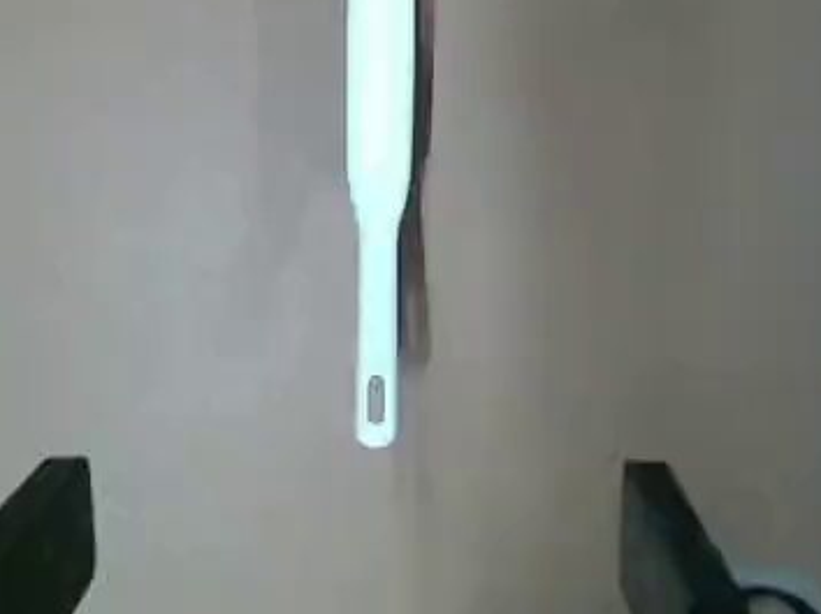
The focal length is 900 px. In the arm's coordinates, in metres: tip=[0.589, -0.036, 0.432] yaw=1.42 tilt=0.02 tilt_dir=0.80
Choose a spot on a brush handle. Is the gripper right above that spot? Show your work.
Brush handle: pixel (376, 392)
Spot straight below the gripper: (394, 178)
Offset right in the picture ≈ -0.012 m
Offset up in the picture ≈ -0.123 m
Picture right, in the arm's axes = (cos(yaw), sin(yaw)) = (cos(1.42), sin(1.42)) = (0.150, 0.989)
Picture up, in the arm's axes = (-sin(yaw), cos(yaw)) = (-0.989, 0.150)
Move = offset right * picture right + offset up * picture up = -0.012 * (0.150, 0.989) + (-0.123) * (-0.989, 0.150) = (0.120, -0.030) m
Target = tip + move = (0.589, -0.036) + (0.120, -0.030) = (0.709, -0.066) m
Distance to move = sqrt(0.120^2 + (-0.030)^2) = 0.124 m
Lined up (within 0.02 m)? 0.124 >= 0.02, so no
